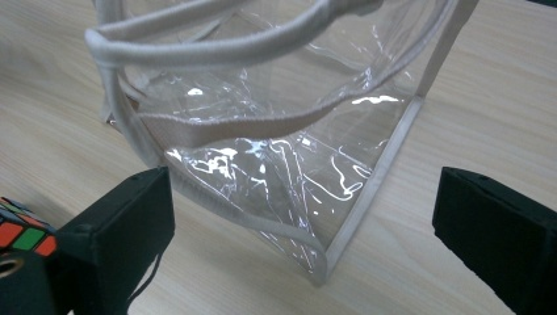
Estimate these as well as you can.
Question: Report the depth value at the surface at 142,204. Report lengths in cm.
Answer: 7.1

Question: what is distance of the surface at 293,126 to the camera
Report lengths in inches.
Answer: 10.5

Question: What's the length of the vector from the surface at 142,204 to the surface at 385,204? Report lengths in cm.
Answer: 20.3

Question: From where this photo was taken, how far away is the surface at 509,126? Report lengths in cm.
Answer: 26.4

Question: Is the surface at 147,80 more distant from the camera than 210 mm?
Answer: Yes.

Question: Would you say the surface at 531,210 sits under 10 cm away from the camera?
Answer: Yes.

